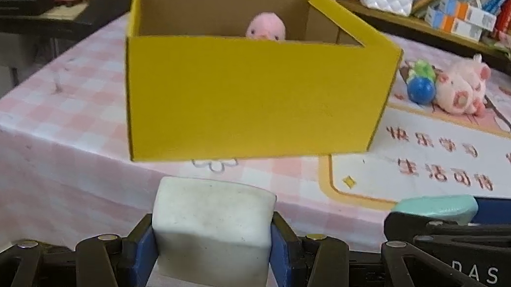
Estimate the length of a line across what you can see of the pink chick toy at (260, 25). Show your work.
Physical size ≈ 4.3 cm
Edges: (248, 25), (284, 27)
Size in pixels = √((284 − 248)² + (27 − 25)²) = 36 px
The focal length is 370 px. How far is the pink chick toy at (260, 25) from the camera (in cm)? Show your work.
Depth = focal length × physical size ÷ size in pixels = 370 × 4.3 ÷ 36 = 44.2 cm
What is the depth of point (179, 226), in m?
0.132
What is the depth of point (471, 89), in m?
0.439
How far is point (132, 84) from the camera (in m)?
0.274
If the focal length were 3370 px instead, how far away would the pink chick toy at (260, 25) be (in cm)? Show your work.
Depth = focal length × physical size ÷ size in pixels = 3370 × 4.3 ÷ 36 = 402.5 cm
